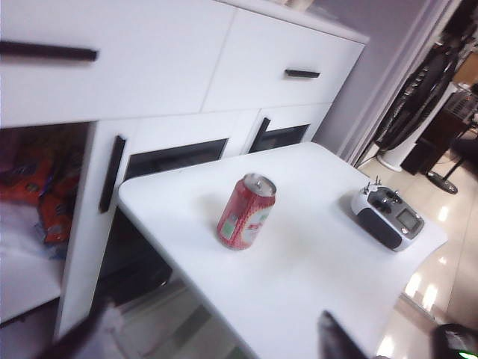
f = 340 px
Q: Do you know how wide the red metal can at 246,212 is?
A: ~6.2 centimeters.
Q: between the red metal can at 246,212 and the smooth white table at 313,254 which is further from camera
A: The smooth white table.
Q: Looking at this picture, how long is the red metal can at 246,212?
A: ~12.4 centimeters.
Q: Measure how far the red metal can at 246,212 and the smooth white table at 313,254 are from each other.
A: ~18.2 centimeters.
